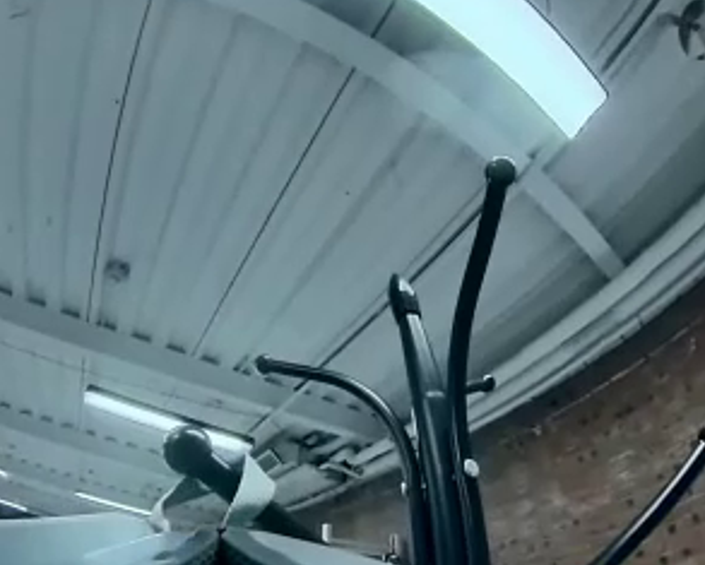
What's the range from the camera to pixel (80,229)? Report lengths in m. No need to be exact.
1.5
Is it pixel (102,482) or pixel (429,85) that's closer to the camera?
pixel (429,85)
Of the two, pixel (220,409) and pixel (73,217), which is closest to the camera?
pixel (73,217)
Based on this photo, what's the distance between pixel (429,85) and pixel (73,217)? Report lengths in m. No need to be exact.
1.6
How much farther off is pixel (68,215) than pixel (138,42)? Report lengths in m. No need to be exact.
0.4
